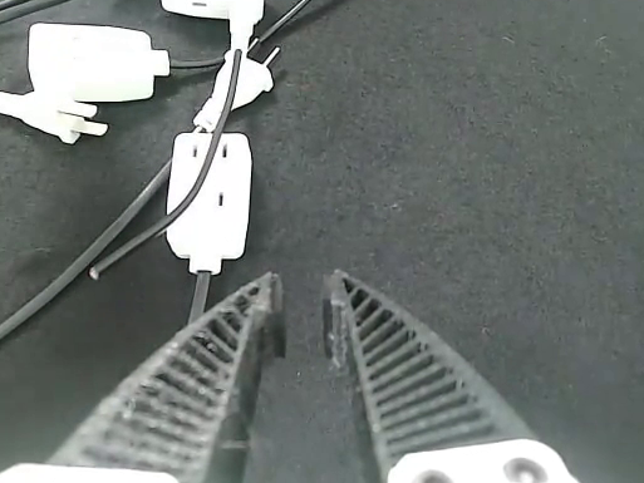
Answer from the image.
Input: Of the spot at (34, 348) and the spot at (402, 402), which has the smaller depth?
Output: The spot at (402, 402)
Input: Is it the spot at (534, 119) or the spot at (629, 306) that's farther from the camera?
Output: The spot at (534, 119)
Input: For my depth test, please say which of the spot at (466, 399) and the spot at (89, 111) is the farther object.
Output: The spot at (89, 111)
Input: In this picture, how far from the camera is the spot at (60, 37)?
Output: 24.2 cm
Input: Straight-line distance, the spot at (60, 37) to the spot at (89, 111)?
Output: 3.7 cm
